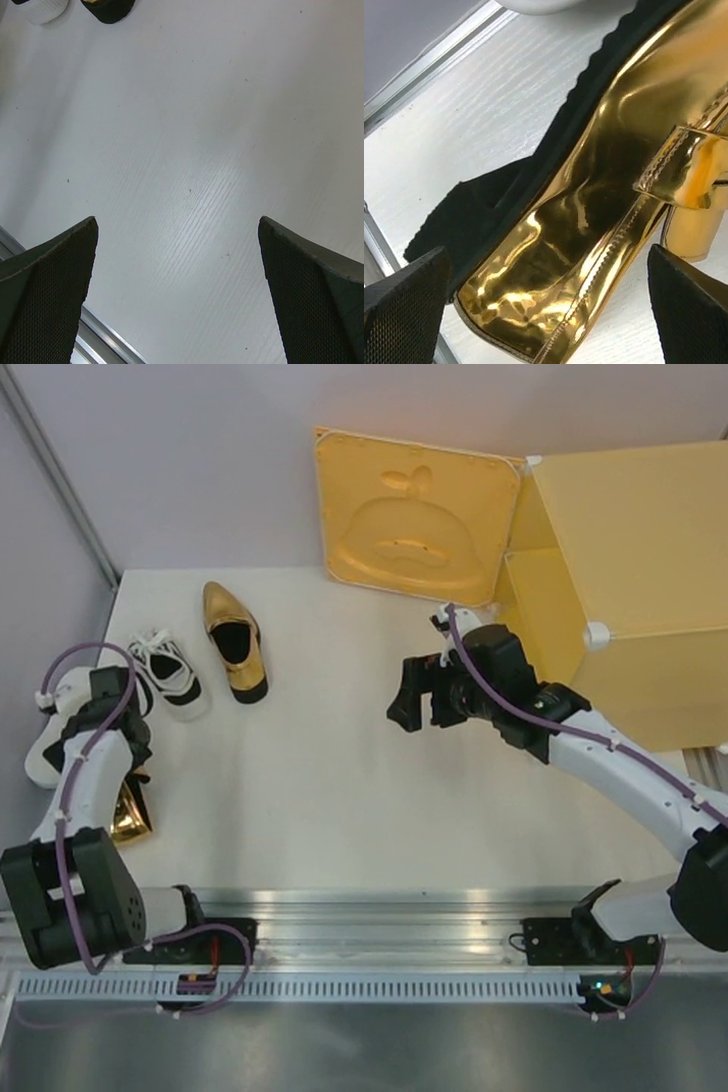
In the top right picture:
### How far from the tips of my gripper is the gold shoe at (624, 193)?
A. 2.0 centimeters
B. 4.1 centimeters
B.

